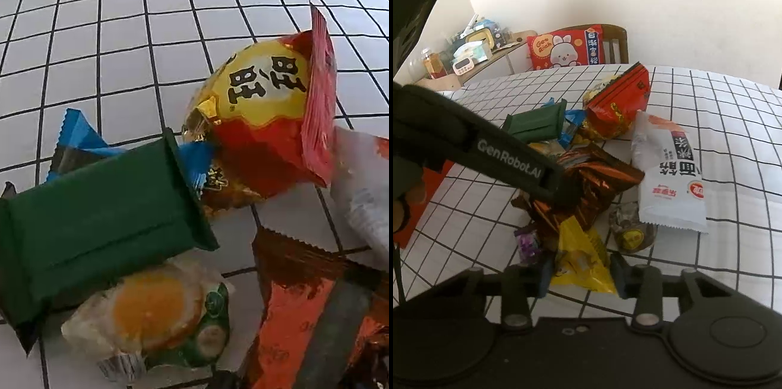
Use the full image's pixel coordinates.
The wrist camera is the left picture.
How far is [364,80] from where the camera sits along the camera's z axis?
296mm

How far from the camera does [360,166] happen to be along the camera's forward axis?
0.649ft

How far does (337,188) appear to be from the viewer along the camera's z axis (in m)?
0.208

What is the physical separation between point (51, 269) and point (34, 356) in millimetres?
50

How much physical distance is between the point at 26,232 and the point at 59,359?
0.059m

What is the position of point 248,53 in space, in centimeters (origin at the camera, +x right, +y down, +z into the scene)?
(2.2, -6.6, 19.9)

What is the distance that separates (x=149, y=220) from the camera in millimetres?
172

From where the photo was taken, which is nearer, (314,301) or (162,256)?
(314,301)

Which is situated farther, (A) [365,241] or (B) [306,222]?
(B) [306,222]

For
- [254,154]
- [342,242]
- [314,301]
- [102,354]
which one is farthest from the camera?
[342,242]

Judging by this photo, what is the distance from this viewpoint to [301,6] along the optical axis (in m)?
0.355

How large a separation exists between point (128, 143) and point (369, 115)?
0.154 m

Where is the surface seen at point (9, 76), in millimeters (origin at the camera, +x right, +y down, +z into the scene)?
(-139, -90, 302)

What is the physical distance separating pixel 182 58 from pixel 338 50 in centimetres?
11.7

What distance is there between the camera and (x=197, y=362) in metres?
0.167

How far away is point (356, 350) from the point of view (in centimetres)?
12.7

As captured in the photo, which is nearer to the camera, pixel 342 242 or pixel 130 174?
pixel 130 174

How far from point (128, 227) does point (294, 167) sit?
68 mm

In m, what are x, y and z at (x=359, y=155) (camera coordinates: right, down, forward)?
(0.076, -0.020, 0.199)

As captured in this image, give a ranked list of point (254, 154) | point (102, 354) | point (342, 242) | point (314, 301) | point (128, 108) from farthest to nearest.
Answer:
point (128, 108) > point (342, 242) > point (254, 154) > point (102, 354) > point (314, 301)

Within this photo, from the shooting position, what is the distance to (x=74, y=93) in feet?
0.939

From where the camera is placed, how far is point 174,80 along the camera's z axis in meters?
0.291
